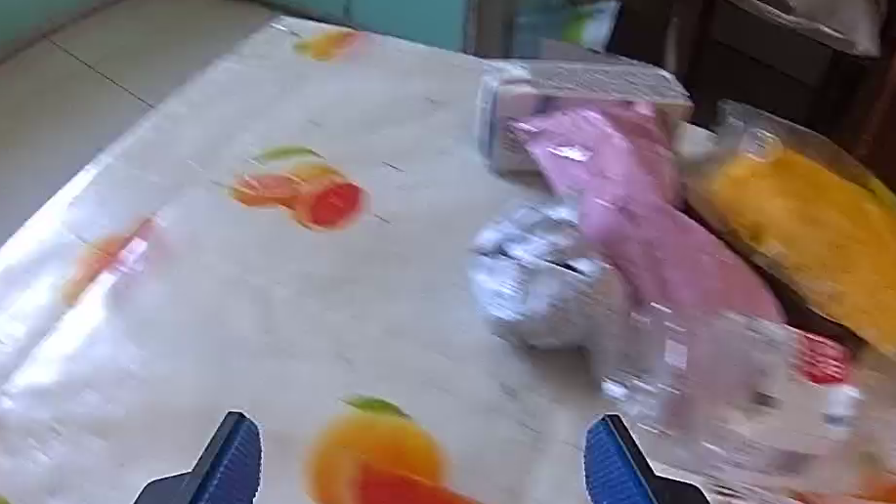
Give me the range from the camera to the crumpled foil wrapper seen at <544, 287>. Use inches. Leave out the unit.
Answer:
8.9
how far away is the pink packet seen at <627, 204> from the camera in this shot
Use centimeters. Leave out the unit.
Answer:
24.9
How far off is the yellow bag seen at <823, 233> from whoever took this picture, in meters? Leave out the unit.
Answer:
0.225
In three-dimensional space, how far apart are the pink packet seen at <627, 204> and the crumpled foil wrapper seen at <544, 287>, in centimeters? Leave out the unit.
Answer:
6.0
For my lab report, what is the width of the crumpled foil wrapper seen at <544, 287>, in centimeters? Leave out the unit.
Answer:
5.1
